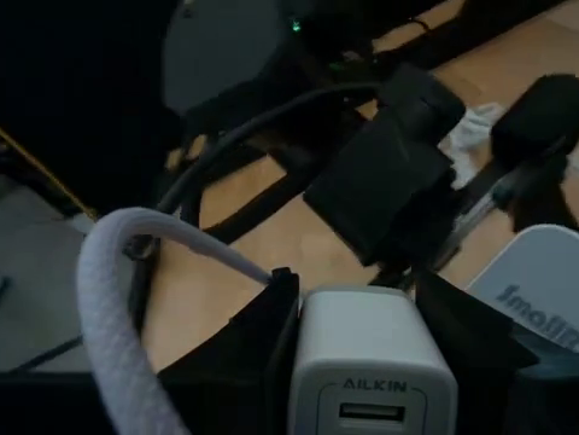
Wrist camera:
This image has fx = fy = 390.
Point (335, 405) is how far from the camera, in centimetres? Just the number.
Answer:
6.5
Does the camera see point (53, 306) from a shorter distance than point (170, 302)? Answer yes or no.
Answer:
No
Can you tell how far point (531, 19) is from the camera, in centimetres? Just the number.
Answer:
51.0
